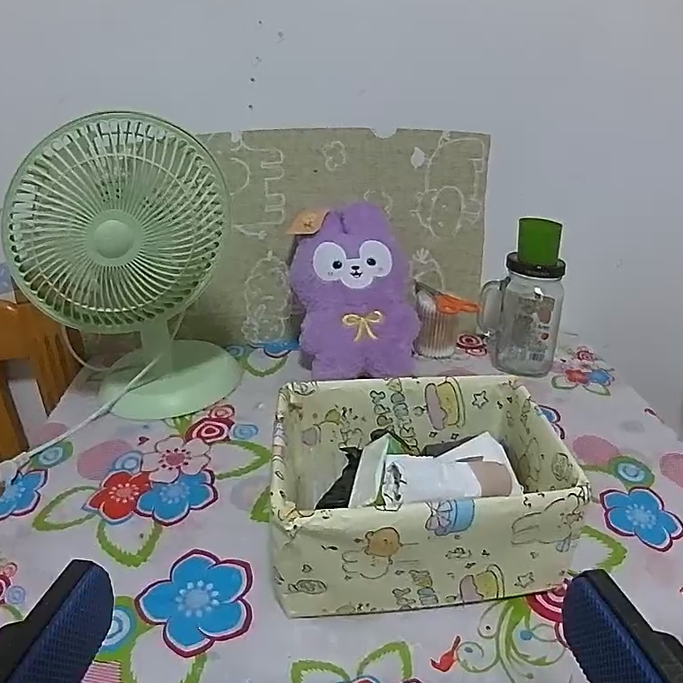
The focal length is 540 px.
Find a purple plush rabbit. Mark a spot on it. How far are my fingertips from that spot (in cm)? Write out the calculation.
Where the fingertips would meet: pixel (332, 551), depth ≈ 13.1 cm
Purple plush rabbit: pixel (350, 269), depth ≈ 60.2 cm
Forward = object depth - fingertip depth = 60.2 - 13.1 = 47.1 cm
Right of the fingertips ≈ 1.9 cm
Down from the fingertips ≈ -19.4 cm
Total distance = sqrt(forward^2 + right^2 + down^2) = sqrt(47.1^2 + 1.9^2 + (-19.4)^2) = 51.0 cm
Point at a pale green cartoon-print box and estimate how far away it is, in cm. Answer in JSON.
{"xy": [360, 559], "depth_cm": 31.0}
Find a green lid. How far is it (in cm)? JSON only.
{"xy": [541, 237], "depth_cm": 56.2}
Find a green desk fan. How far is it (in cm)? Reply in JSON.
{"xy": [114, 221], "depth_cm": 41.7}
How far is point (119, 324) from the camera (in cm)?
50.1
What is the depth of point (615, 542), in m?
0.391
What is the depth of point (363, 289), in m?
0.598
